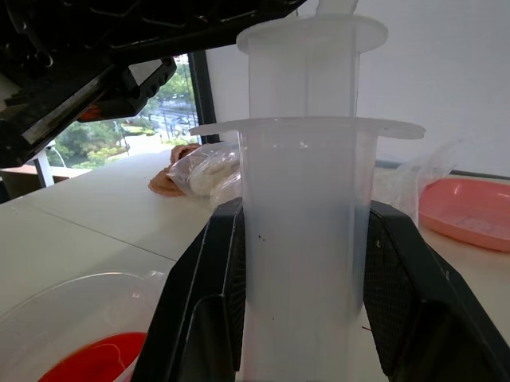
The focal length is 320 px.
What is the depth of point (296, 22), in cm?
7.3
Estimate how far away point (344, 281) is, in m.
0.081
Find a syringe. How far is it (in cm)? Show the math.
Pixel: (307, 239)
Endpoints: (285, 18), (351, 338)
Span in the image = sqrt((351 - 285)**2 + (338 - 18)**2) = 327 px
Actual span ~ 8.6 cm
Depth = focal length * actual span / span in the image = 320 * 8.6 / 327 = 8.4 cm
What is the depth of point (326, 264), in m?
0.079
